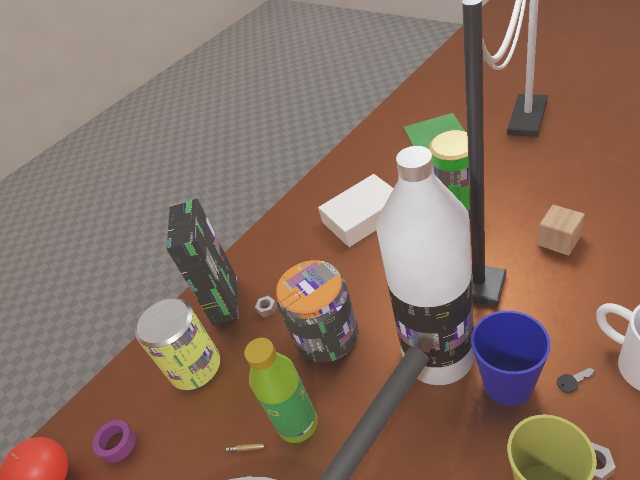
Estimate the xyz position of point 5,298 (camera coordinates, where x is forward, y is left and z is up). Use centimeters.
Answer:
(236.5, 134.1, -24.9)

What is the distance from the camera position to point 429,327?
1.904ft

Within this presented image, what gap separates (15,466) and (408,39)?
119.06 inches

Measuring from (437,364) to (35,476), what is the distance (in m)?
0.475

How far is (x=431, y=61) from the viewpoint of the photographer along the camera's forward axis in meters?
1.179

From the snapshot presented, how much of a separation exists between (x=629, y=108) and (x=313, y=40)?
8.999 ft

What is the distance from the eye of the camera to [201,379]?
0.722 metres

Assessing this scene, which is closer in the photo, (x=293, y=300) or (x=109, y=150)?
(x=293, y=300)

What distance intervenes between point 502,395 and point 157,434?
42.2 centimetres

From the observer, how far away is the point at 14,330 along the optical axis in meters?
2.217

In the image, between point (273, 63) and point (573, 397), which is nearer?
point (573, 397)

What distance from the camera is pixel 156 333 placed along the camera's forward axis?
0.670m

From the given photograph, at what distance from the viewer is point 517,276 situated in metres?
0.748

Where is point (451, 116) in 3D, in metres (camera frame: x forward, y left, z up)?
(1.024, -0.243, 0.228)

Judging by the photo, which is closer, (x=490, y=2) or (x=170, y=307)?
(x=170, y=307)

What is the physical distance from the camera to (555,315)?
0.694 metres

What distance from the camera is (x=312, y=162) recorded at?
256.1cm
